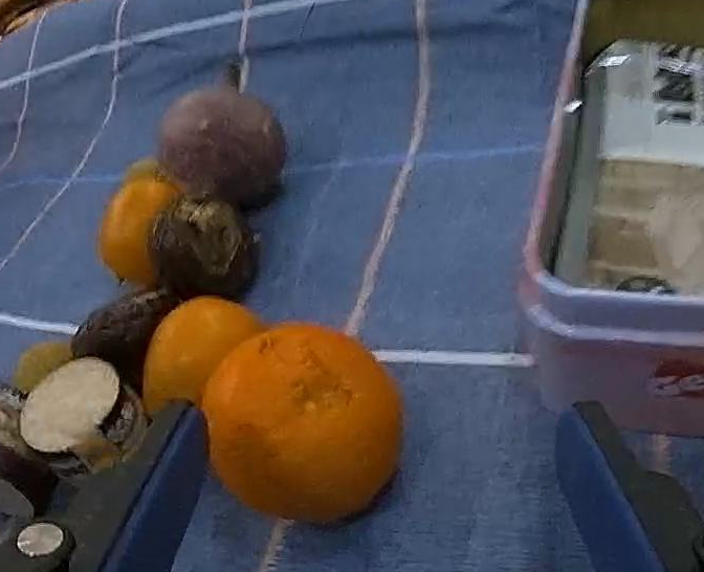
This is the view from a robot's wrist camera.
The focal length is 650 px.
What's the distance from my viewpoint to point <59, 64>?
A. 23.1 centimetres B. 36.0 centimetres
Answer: B
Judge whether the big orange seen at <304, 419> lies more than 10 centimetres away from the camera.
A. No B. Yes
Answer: B
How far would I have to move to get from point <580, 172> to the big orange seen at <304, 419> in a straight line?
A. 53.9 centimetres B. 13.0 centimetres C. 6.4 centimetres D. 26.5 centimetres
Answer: B
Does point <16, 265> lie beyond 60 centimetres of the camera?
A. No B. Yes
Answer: A
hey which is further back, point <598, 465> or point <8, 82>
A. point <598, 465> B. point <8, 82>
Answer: B
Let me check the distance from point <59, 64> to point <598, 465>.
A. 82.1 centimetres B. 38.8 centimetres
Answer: B
